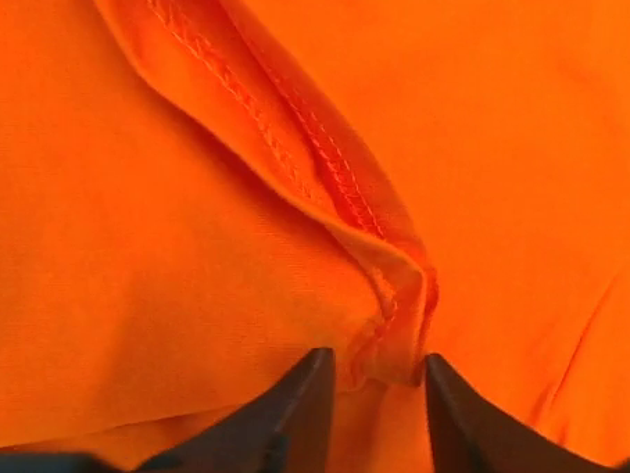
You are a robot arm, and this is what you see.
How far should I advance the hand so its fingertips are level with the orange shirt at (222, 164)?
approximately 3.0 cm
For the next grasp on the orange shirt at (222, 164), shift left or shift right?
left
